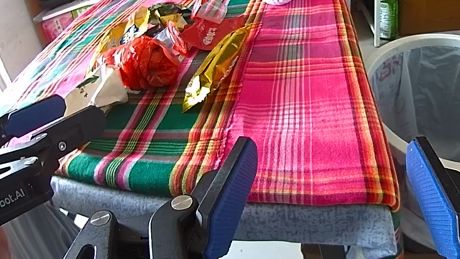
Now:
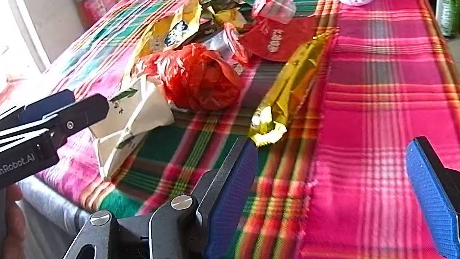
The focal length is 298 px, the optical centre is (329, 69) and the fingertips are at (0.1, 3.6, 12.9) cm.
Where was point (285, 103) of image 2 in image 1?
[211, 73]
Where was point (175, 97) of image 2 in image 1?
[129, 80]
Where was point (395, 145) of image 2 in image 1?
[296, 100]
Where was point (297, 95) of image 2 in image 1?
[221, 69]
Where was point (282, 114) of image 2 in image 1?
[207, 81]
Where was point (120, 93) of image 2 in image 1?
[84, 80]
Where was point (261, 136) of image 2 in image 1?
[192, 98]
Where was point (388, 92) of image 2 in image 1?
[295, 65]
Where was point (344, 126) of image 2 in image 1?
[258, 90]
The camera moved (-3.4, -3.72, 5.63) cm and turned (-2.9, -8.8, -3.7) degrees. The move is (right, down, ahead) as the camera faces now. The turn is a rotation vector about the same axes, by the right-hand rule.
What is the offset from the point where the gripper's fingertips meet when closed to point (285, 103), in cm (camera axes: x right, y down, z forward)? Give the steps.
Same point in image 1: (211, 73)
Lens distortion: small
Without the rotation = (211, 73) rotated by (2.9, 8.8, 3.7) degrees = (262, 52)
Disparity in y = 52 − 103 = -51 px
Pixels from centre = 52 − 69 = -17 px
Depth = (focal length × move down − pixels from centre × move ahead) / disparity = (298 × (-3.72) − (-17) × 5.63) / (-51) = (-1108.56 − (-95.71)) / (-51) = -1012.85 / (-51) = 19.9 cm
Right of the camera = (x − centre x) × depth / focal length = (285 − 329) × 19.9 / 298 = -2.9 cm
Down from the camera = (y − centre y) × depth / focal length = (103 − 69) × 19.9 / 298 = 2.3 cm
From the fingertips = (right, down, depth) − fingertips = (-2.9, 2.3, 19.9) − (0.1, 3.6, 12.9) = (-3.0, -1.3, 7.0) cm
Between the fingers? no
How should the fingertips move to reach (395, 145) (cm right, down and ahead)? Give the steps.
Same point in image 1: (296, 100)
Lens distortion: small
Without the rotation = (296, 100) rotated by (2.9, 8.8, 3.7) degrees = (341, 84)
Disparity in y = 84 − 145 = -61 px
Pixels from centre = 84 − 69 = 15 px
Depth = (focal length × move down − pixels from centre × move ahead) / disparity = (298 × (-3.72) − 15 × 5.63) / (-61) = (-1108.56 − 84.45) / (-61) = -1193.01 / (-61) = 19.6 cm
Right of the camera ≈ 4.5 cm
Down from the camera ≈ 5.2 cm
From the fingertips = (right, down, depth) − fingertips = (4.5, 5.2, 19.6) − (0.1, 3.6, 12.9) = (4.4, 1.6, 6.7) cm
Between the fingers? no
